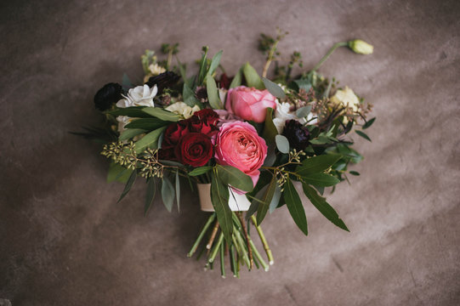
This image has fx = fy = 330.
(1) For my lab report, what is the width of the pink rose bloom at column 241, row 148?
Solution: roughly 8.7 cm
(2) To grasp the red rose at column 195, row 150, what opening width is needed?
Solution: roughly 5.0 cm
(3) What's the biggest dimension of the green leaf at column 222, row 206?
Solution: roughly 10.1 cm
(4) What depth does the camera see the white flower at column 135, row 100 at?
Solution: roughly 50.2 cm
